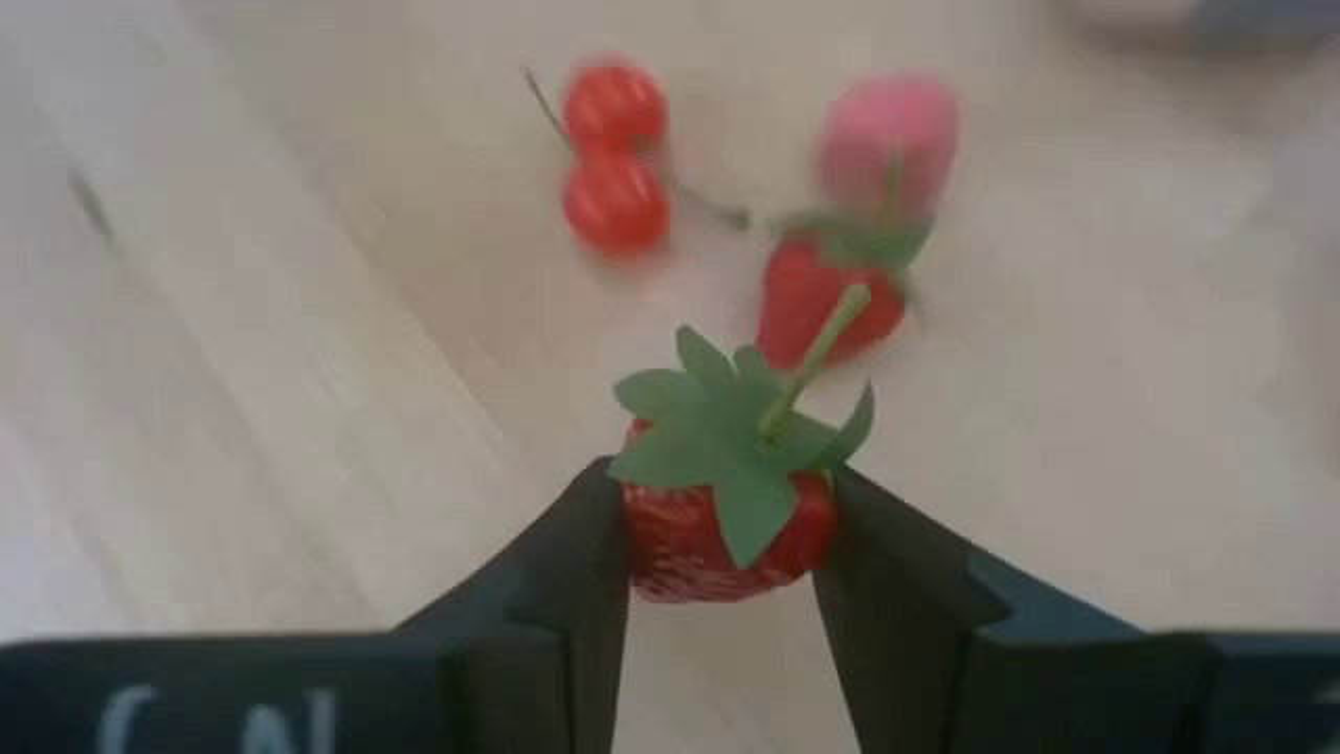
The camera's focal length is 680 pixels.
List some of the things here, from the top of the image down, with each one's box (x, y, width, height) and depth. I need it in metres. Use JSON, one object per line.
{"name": "red cherry", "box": [563, 61, 105, 92], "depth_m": 0.163}
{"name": "pink fruit", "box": [819, 73, 140, 147], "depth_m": 0.151}
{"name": "red cherry", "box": [563, 153, 107, 103], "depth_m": 0.159}

